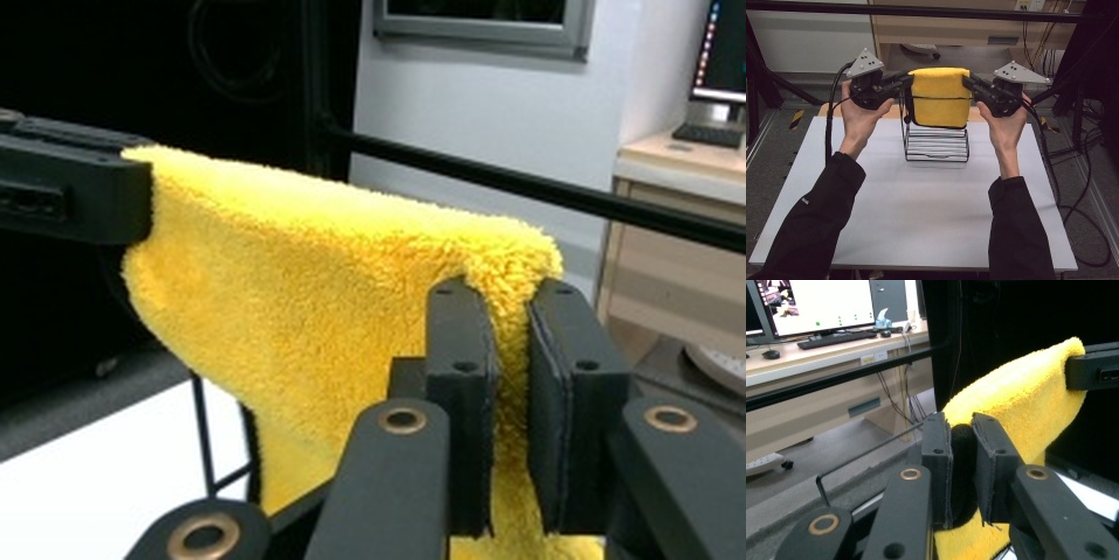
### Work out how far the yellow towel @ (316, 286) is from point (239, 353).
1.8 inches

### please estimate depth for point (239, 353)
6.6 inches

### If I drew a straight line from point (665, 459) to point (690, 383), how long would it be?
74.0 inches

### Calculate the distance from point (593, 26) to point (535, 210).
17.5 inches

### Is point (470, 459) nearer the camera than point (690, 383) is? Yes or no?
Yes

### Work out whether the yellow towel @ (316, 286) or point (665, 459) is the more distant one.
The yellow towel @ (316, 286)

